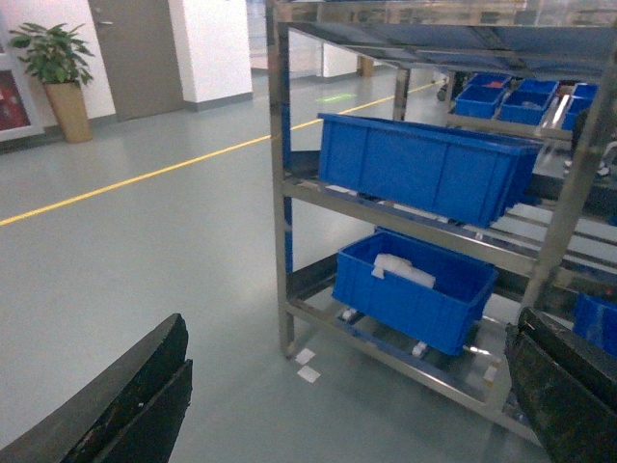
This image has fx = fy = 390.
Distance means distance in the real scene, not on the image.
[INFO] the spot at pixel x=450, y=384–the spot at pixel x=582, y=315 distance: 13.5 in
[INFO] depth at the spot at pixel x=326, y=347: 56.7 in
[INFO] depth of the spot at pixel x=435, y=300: 41.1 in
